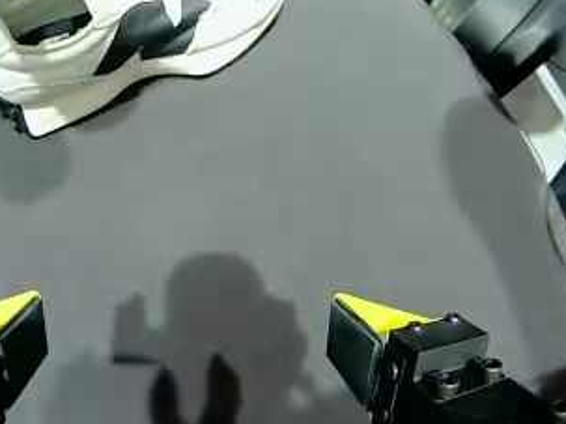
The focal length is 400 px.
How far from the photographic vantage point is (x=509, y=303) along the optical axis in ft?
1.142

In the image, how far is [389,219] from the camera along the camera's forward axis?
13.18 inches

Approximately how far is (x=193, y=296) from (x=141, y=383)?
7.7 cm

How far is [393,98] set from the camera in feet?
1.216

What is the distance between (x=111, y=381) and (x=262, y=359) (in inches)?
4.36

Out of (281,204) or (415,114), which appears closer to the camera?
(281,204)

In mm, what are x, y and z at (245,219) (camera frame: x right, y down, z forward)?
(-29, 6, 303)

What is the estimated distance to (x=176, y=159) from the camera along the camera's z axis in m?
0.301

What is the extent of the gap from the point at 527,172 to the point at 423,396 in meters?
0.418

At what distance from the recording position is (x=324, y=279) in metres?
0.307

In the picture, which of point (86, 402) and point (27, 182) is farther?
point (27, 182)

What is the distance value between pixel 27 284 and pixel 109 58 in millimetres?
181

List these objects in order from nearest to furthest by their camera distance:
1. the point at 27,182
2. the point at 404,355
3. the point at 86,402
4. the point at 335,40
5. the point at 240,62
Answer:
the point at 404,355, the point at 86,402, the point at 27,182, the point at 240,62, the point at 335,40

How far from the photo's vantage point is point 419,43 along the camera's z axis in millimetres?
403

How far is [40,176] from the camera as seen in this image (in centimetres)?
26.8

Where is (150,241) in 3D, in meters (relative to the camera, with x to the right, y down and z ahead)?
(-0.097, 0.023, 0.280)

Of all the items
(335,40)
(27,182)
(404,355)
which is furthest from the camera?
(335,40)

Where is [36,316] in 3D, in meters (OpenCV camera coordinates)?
(-0.068, 0.032, 0.094)

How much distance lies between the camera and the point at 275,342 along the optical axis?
0.286m

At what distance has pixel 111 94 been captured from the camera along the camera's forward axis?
0.289m

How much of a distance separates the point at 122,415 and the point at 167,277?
0.112 m

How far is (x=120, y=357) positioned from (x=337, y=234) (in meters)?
0.190
